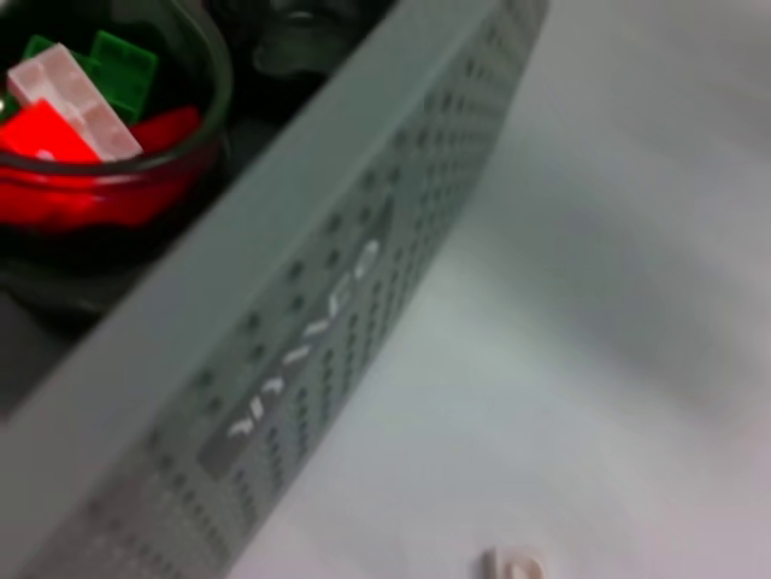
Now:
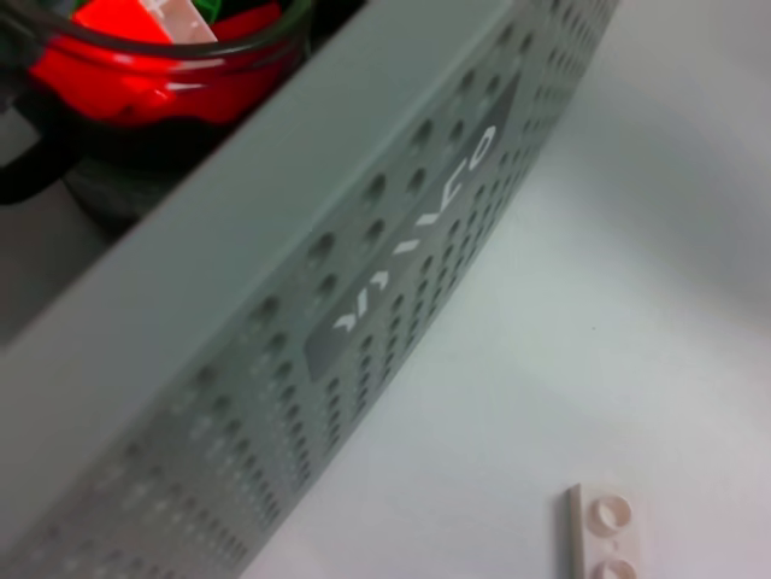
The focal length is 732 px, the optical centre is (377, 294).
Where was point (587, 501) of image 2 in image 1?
[502, 562]
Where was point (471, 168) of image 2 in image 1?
[358, 276]
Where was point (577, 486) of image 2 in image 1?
[493, 549]
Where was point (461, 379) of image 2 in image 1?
[383, 446]
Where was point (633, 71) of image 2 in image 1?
[538, 149]
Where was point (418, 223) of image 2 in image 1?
[307, 333]
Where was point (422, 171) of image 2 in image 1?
[299, 298]
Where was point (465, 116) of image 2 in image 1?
[339, 246]
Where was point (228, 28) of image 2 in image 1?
[149, 132]
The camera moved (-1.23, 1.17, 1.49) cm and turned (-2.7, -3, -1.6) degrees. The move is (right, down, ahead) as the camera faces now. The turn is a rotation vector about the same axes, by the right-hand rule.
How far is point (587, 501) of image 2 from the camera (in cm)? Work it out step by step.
In image 1: (502, 562)
Lens distortion: small
Without the rotation = (502, 562) rotated by (2.7, 3, 1.6) degrees = (532, 530)
Parallax in x = 532 - 587 = -55 px
Pixels from centre = 532 - 377 = 155 px
Depth = (focal length * move right - pixels from centre * move ahead) / parallax = (732 * (-1.23) - 155 * 1.49) / (-55) = (-900.36 - 230.95) / (-55) = -1131.31 / (-55) = 20.6 cm
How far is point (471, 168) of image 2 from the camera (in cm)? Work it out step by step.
In image 1: (358, 276)
Lens distortion: small
Without the rotation = (358, 276) rotated by (2.7, 3, 1.6) degrees = (397, 241)
Parallax in x = 397 - 471 = -74 px
Pixels from centre = 397 - 377 = 20 px
Depth = (focal length * move right - pixels from centre * move ahead) / parallax = (732 * (-1.23) - 20 * 1.49) / (-74) = (-900.36 - 29.8) / (-74) = -930.16 / (-74) = 12.6 cm
